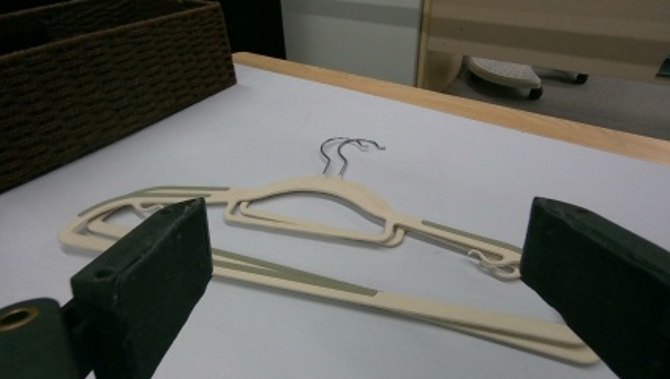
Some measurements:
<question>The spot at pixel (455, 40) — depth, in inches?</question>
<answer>55.4 in</answer>
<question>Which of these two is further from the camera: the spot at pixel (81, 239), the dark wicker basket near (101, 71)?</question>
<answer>the dark wicker basket near (101, 71)</answer>
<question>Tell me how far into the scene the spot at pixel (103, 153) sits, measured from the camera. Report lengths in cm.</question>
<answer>41.8 cm</answer>
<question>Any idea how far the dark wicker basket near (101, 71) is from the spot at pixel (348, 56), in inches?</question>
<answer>55.5 in</answer>
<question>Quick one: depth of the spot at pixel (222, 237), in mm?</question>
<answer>300 mm</answer>
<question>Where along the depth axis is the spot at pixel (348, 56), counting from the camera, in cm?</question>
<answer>166.8 cm</answer>
